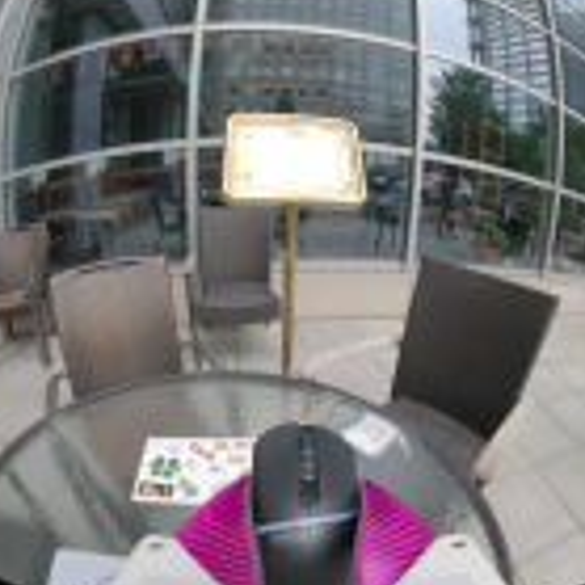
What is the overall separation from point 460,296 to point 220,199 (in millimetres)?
2075

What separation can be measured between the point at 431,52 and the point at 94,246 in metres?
3.314

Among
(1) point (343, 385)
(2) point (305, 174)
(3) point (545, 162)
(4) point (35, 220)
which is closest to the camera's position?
(2) point (305, 174)

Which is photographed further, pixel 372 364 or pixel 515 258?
pixel 515 258

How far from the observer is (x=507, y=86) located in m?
2.663

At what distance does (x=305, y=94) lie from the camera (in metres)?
2.556

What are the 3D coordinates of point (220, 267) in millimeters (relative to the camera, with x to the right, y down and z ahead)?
(-504, -187, 2577)

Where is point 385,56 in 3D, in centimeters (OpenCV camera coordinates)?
(73.4, -197.8, 249.9)

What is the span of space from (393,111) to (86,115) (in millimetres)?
2493

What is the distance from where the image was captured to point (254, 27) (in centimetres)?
226.6

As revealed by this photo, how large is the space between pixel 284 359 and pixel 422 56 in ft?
9.003

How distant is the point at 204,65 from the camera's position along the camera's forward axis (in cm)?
234.7

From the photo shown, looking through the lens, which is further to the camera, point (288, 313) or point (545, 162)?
point (545, 162)

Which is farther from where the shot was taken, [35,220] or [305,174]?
[35,220]

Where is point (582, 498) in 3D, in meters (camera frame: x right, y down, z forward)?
(1.440, 0.949, 1.139)

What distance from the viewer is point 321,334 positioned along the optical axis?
112.44 inches

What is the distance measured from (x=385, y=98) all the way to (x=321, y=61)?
59.1cm

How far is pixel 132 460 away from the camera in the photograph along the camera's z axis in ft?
1.838

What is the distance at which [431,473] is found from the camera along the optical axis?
54.6 cm

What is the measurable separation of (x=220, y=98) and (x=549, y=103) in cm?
325.3

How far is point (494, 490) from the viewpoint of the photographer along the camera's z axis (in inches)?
52.07

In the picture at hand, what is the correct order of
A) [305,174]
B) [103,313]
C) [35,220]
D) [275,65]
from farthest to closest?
[35,220]
[275,65]
[103,313]
[305,174]

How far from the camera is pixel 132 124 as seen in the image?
98.42 inches
